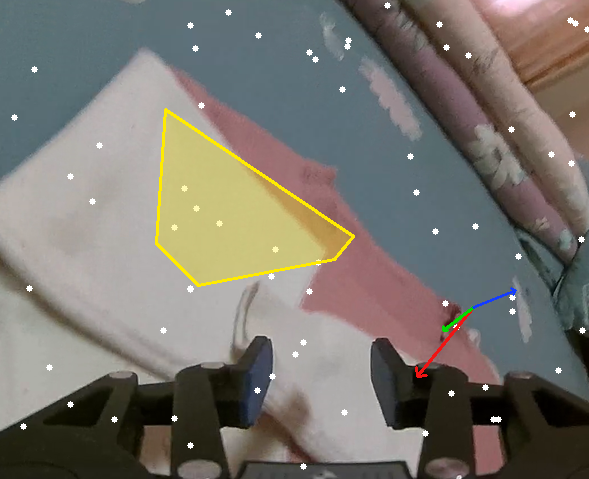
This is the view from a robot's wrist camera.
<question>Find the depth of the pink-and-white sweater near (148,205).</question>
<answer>0.182 m</answer>
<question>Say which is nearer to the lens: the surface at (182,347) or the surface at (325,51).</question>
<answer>the surface at (182,347)</answer>
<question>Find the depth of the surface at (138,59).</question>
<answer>0.216 m</answer>
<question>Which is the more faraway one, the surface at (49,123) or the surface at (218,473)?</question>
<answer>the surface at (49,123)</answer>
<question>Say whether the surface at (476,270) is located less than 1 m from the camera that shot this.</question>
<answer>yes</answer>
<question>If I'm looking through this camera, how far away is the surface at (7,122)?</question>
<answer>0.160 m</answer>
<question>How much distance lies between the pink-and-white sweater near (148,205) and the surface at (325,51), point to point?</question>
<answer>0.400 m</answer>
